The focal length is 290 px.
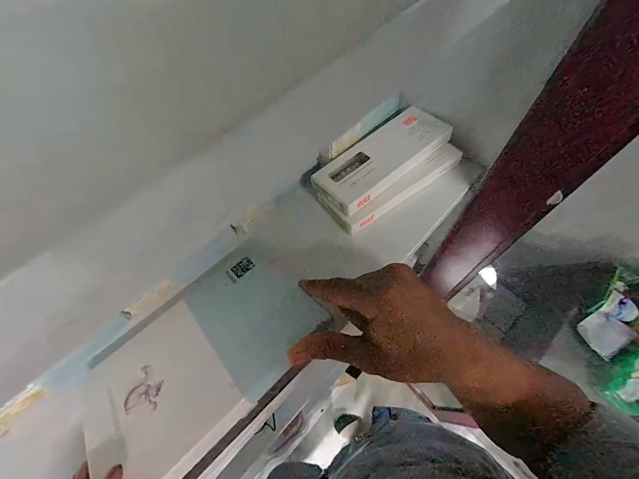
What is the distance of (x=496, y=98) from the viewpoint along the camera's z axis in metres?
0.30

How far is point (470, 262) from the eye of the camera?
0.46m

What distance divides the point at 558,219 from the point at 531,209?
2.648 feet

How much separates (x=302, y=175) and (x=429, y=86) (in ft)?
0.63

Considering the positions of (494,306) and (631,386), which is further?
(494,306)

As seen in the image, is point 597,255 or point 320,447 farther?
point 320,447

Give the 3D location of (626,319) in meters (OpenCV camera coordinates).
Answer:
(0.860, 0.225, 0.809)

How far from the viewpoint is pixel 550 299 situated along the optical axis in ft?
3.45

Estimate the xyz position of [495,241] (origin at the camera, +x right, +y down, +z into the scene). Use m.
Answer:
(0.250, 0.003, 0.408)

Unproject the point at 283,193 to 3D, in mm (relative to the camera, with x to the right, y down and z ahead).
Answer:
(-47, -59, 371)

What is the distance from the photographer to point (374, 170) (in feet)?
1.10

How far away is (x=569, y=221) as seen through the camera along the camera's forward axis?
2.978 feet

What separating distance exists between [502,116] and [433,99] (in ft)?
0.31

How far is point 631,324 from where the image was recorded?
2.632 ft

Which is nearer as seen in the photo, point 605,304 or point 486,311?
point 605,304

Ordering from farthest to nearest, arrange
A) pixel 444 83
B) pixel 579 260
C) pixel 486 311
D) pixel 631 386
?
pixel 486 311 > pixel 579 260 > pixel 631 386 > pixel 444 83

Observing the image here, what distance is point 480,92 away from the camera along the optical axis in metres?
0.31

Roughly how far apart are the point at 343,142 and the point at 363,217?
0.10 metres

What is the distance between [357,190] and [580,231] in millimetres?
966

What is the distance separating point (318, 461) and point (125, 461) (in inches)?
48.74

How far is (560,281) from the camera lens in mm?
1006

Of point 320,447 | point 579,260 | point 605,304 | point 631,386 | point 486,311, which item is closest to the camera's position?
point 631,386

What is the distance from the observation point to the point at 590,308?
86.6 cm
